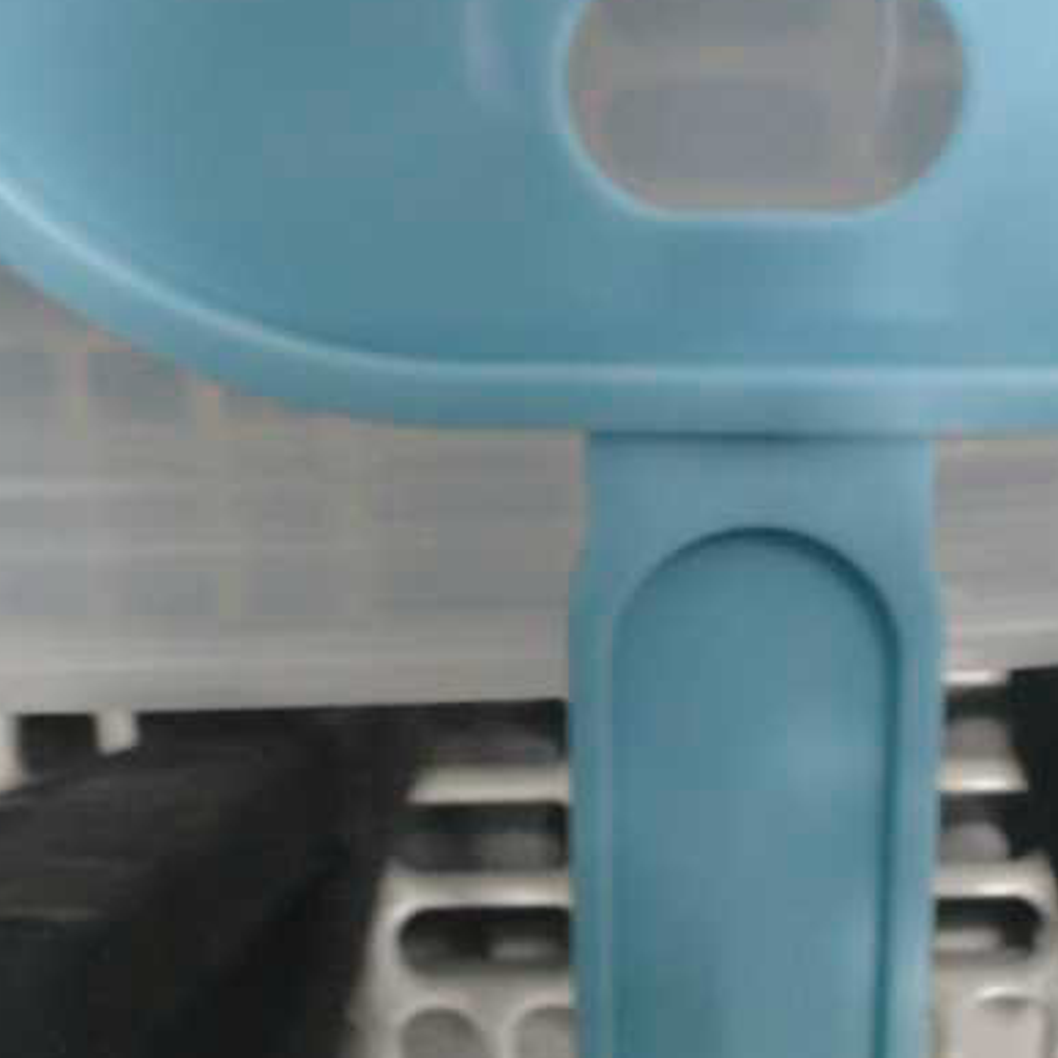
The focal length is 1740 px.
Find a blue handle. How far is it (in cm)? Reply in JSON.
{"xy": [761, 859], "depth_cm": 11.6}
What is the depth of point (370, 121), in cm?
10.7
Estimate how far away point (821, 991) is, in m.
0.118
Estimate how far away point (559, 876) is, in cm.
21.0
